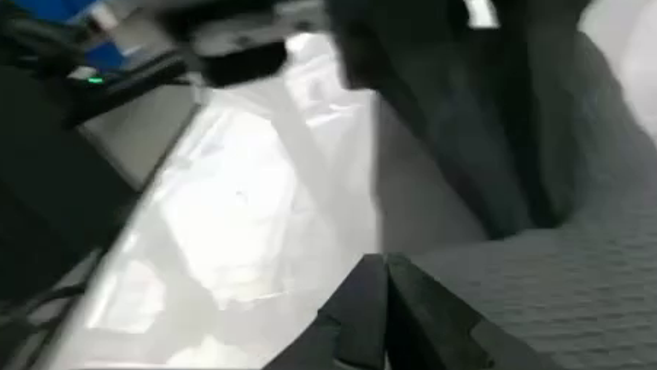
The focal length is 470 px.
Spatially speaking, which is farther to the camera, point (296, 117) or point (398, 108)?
point (296, 117)

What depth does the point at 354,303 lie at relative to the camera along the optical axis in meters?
0.077

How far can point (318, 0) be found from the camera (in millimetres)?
139

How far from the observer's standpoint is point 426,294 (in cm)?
8.1

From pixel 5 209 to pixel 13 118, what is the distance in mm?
376

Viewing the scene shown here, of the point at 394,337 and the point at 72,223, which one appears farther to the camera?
the point at 72,223

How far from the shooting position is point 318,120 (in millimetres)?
304

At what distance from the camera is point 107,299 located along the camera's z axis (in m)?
0.261

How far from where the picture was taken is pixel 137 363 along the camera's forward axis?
0.209 meters

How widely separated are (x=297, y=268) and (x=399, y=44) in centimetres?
11.0

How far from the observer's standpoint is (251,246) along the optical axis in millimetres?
234

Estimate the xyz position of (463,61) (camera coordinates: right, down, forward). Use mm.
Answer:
(39, -35, 133)

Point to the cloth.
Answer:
(632,306)

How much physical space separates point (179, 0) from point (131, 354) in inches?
6.25

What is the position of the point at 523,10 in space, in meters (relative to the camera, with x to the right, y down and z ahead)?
(0.055, -0.049, 0.131)

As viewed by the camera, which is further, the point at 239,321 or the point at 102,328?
the point at 102,328

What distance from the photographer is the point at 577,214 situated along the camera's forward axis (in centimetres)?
13.6
